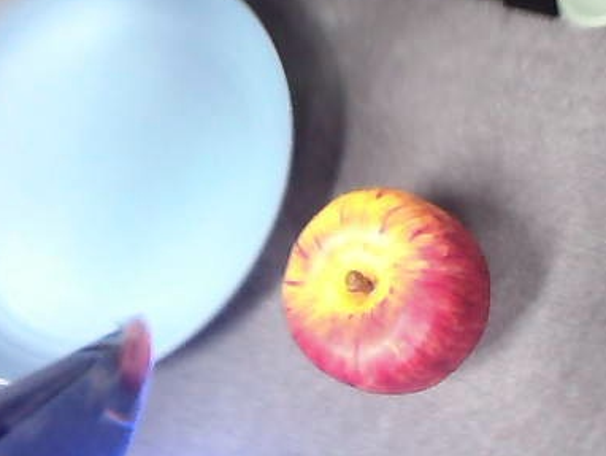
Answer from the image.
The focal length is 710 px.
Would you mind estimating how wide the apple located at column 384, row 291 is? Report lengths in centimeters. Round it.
around 7 cm
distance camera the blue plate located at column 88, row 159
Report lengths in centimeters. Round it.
around 34 cm
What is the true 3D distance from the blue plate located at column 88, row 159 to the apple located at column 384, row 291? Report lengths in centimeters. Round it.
around 19 cm
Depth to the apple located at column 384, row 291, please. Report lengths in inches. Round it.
around 9 in
